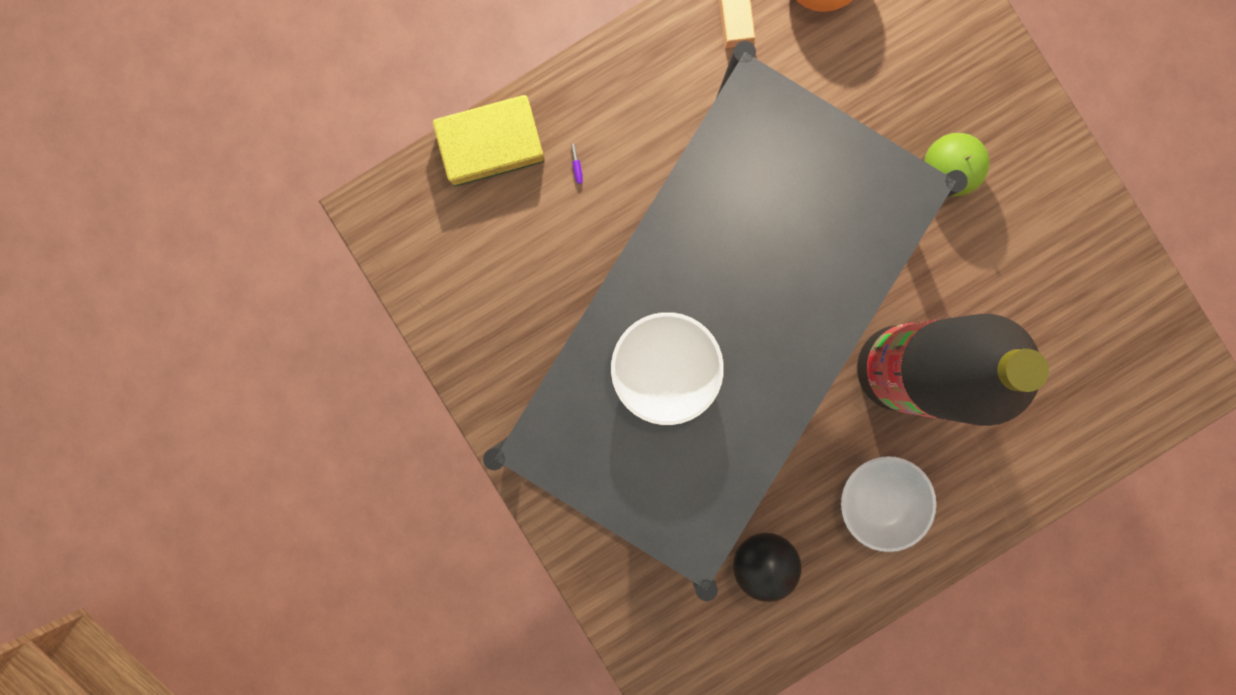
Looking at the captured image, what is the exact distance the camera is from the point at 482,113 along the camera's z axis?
38.23 inches

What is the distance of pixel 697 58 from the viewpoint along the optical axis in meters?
1.005

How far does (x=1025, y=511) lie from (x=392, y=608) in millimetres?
1166

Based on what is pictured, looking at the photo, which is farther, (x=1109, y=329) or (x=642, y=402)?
(x=1109, y=329)

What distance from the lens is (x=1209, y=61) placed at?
1.785m

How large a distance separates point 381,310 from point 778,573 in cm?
106.4

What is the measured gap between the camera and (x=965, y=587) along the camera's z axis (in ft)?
5.805

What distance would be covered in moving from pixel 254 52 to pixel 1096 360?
1.495 meters

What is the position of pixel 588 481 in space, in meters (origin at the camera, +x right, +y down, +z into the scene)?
(-0.025, 0.112, 0.821)

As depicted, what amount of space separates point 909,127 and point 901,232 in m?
0.228

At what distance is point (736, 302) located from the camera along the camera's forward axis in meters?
0.823

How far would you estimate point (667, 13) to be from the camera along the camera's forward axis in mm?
1006

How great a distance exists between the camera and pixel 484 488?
1.772m

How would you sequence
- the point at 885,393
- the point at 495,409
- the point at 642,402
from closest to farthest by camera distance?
the point at 642,402
the point at 885,393
the point at 495,409

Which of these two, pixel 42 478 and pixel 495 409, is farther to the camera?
pixel 42 478

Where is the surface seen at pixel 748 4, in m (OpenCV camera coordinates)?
(0.131, -0.343, 0.982)

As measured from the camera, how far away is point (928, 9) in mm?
1006

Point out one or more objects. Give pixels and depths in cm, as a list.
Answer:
- sponge (489, 141): 97.1 cm
- plug (576, 166): 99.5 cm
